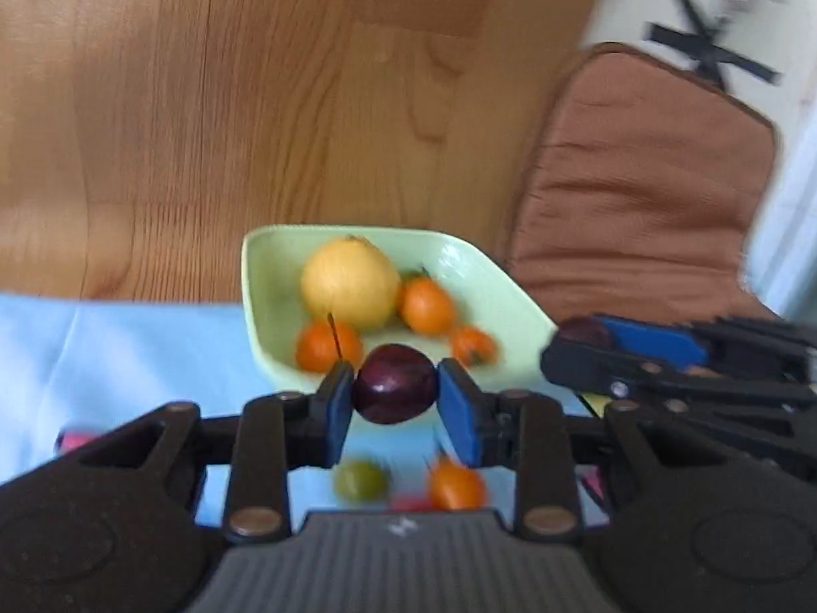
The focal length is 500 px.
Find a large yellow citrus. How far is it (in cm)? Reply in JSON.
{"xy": [349, 281], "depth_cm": 29.8}
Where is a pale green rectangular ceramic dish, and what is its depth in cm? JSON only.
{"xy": [523, 314], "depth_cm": 30.3}
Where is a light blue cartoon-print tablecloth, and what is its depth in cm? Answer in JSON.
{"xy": [21, 357], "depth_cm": 22.5}
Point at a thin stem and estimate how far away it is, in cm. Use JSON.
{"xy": [336, 337], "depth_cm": 26.8}
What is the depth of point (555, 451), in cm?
7.9
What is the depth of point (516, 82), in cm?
34.6
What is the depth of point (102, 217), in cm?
31.3
